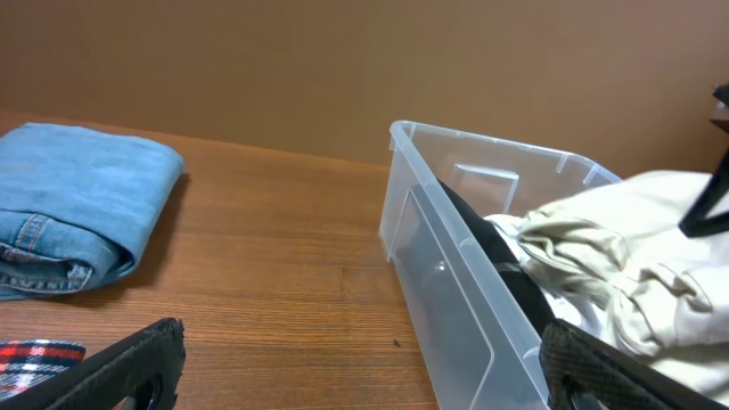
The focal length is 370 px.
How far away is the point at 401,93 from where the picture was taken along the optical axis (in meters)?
0.57

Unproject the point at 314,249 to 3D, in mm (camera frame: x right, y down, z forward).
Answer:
(-55, 48, 402)

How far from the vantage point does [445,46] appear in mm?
538

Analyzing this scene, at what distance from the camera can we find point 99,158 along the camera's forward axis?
375mm

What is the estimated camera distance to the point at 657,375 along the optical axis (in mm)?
65

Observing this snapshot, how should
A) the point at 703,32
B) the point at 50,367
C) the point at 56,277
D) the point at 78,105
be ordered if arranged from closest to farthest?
1. the point at 50,367
2. the point at 56,277
3. the point at 78,105
4. the point at 703,32

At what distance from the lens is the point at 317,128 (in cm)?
58.0

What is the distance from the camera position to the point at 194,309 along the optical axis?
0.30m

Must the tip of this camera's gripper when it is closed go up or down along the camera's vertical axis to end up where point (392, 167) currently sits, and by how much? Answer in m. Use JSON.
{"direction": "up", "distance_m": 0.075}

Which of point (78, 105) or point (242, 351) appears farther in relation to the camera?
point (78, 105)

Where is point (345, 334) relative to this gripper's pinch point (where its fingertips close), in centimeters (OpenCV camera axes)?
(-1.6, 7.5, 21.9)

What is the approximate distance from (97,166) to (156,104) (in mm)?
202

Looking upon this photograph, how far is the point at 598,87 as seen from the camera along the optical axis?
60.2 cm

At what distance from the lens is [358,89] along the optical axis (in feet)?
1.82

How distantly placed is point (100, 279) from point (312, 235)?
204 millimetres

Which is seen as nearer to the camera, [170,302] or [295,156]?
[170,302]

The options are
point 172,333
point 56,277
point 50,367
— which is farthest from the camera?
point 56,277

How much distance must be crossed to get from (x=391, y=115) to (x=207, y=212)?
12.40 inches

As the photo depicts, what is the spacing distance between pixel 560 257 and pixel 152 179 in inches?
15.34

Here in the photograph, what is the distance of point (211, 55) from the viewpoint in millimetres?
504

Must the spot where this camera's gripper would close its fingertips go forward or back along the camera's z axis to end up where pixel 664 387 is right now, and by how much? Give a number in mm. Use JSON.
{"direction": "back", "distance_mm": 35}

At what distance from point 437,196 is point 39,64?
557 millimetres

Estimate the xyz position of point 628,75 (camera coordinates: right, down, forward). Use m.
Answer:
(0.430, -0.213, 0.598)

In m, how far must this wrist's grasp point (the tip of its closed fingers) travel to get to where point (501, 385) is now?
0.14

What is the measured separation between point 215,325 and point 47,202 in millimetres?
167

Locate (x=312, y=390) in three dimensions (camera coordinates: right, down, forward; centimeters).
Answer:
(-3.8, 13.2, 26.5)

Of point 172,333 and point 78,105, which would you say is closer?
point 172,333
